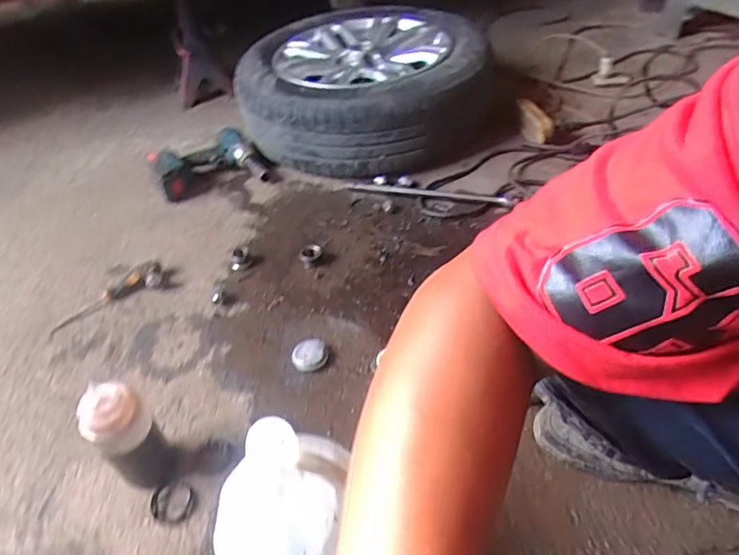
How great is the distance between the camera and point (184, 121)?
151.2cm

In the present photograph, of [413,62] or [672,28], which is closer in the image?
[413,62]

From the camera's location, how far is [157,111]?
1.52 metres

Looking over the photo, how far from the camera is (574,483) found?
0.63 meters

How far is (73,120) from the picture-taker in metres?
1.48

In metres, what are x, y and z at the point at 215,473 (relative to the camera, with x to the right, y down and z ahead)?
(-0.197, 0.250, 0.664)

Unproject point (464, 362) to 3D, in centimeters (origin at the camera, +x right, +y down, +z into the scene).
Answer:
(4.6, 4.1, 25.5)

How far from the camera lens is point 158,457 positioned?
65.5cm

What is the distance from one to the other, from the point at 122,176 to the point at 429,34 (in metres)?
0.81

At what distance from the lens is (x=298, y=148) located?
109.2 cm

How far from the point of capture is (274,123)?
3.526ft

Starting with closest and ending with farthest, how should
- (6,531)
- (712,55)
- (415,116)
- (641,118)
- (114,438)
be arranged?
1. (114,438)
2. (6,531)
3. (415,116)
4. (641,118)
5. (712,55)

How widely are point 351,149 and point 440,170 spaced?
19.8 centimetres

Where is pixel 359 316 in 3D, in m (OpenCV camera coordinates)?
(-0.017, 0.063, 0.841)

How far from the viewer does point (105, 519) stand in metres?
0.63

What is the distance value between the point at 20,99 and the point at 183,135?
685 millimetres

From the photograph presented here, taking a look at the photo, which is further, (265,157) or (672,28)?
(672,28)

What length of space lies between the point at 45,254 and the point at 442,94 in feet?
2.82

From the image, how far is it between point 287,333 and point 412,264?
0.828ft

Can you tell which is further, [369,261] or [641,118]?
[641,118]

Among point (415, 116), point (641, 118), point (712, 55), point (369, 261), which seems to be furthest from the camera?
point (712, 55)

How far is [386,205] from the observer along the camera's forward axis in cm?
104.7

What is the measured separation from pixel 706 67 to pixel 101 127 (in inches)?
64.86
